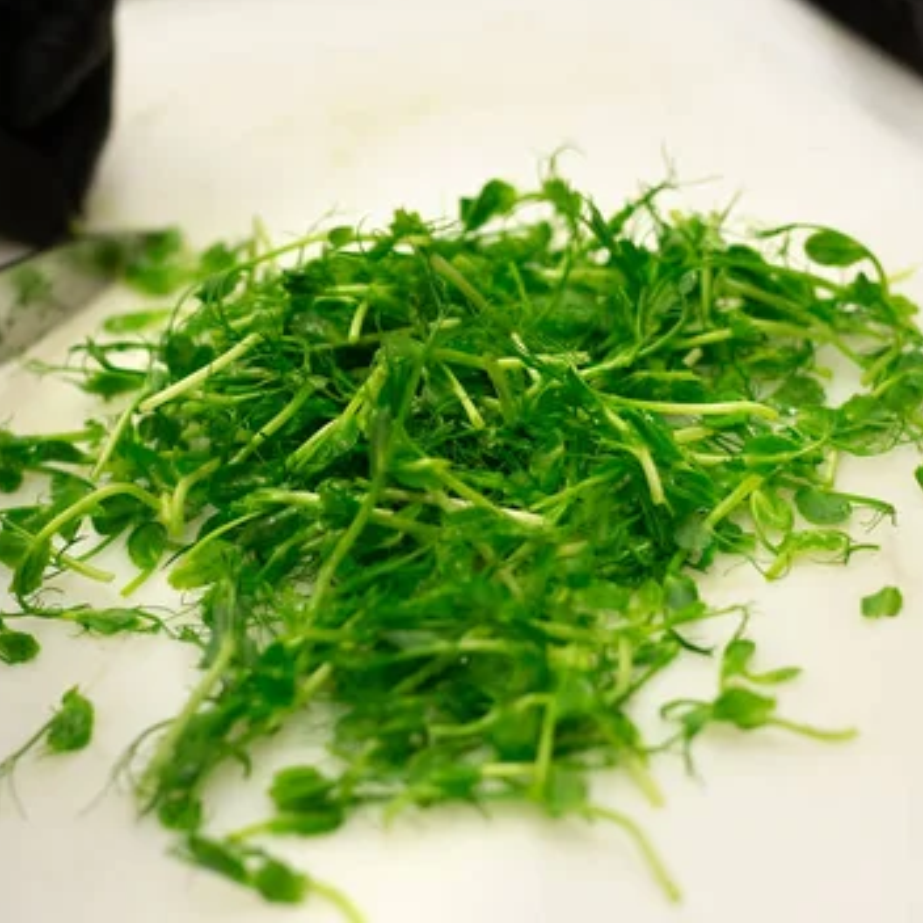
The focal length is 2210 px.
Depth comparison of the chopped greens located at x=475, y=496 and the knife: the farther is the knife.
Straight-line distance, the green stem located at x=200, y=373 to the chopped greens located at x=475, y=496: 6.7 cm.
